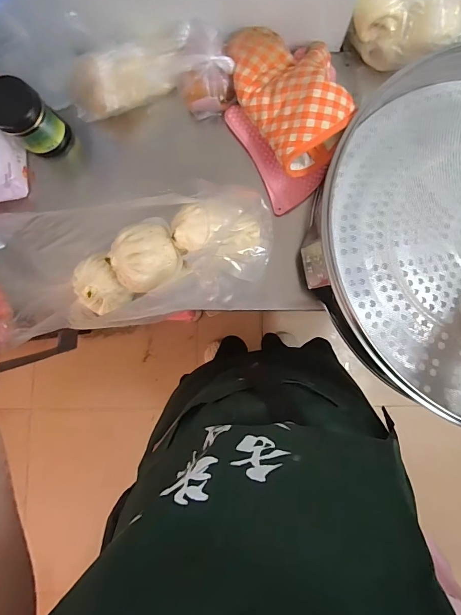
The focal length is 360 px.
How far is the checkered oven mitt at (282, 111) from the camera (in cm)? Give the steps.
Opposite edges: (245, 28), (315, 171)
True size ~ 22.0 cm
Size in the image = sqrt((315 - 245)**2 + (171 - 28)**2) = 159 px
Distance = focal length * true size / size in the image = 360 * 22.0 / 159 = 49.8 cm
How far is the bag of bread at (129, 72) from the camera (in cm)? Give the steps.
Opposite edges: (69, 94), (182, 58)
True size ~ 17.3 cm
Size in the image = sqrt((182 - 69)**2 + (94 - 58)**2) = 119 px
Distance = focal length * true size / size in the image = 360 * 17.3 / 119 = 52.3 cm
